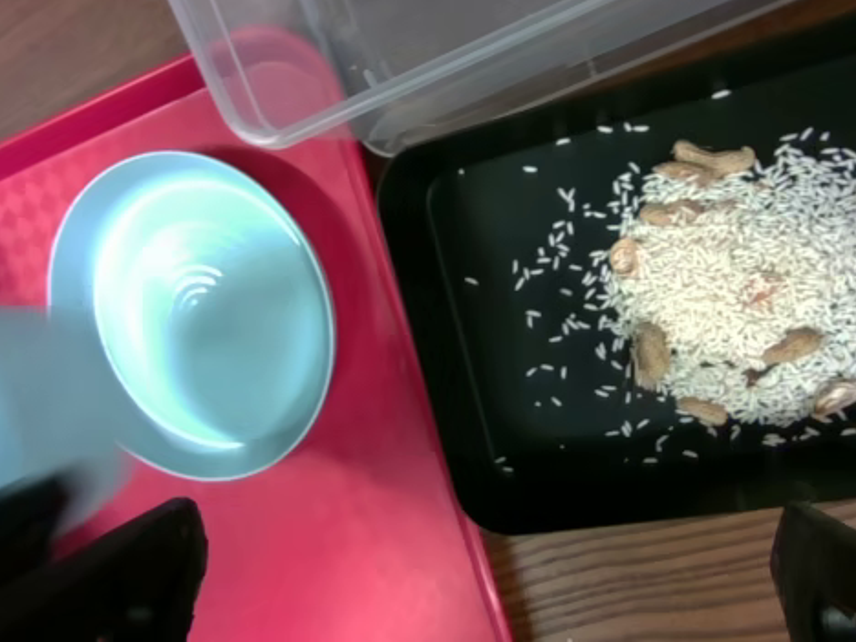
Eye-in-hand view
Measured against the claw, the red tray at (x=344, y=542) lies left.
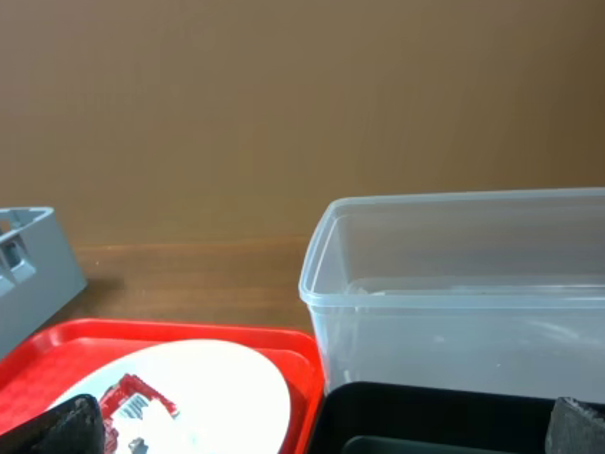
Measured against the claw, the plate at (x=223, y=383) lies left.
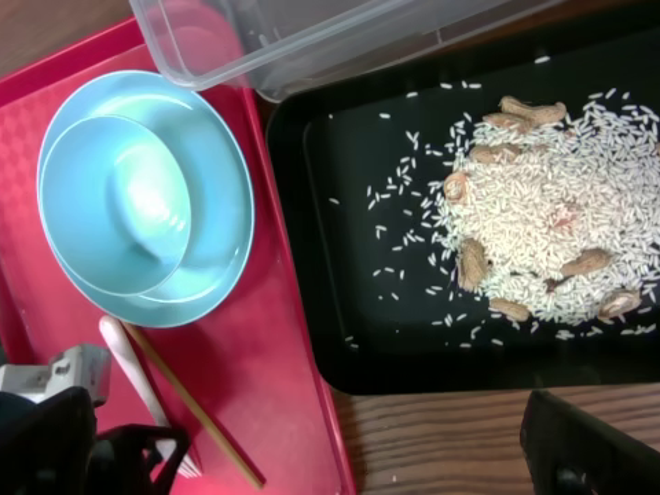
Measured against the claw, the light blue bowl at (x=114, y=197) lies left.
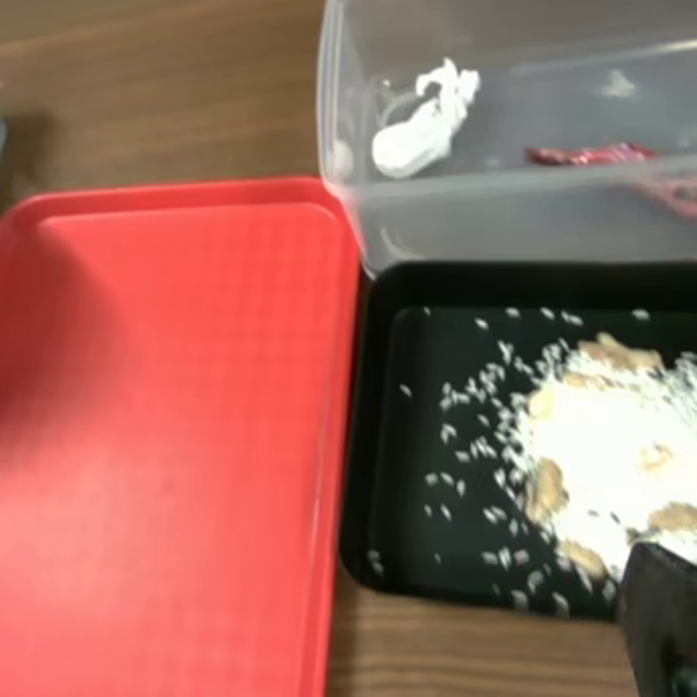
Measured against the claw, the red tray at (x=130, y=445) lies left.
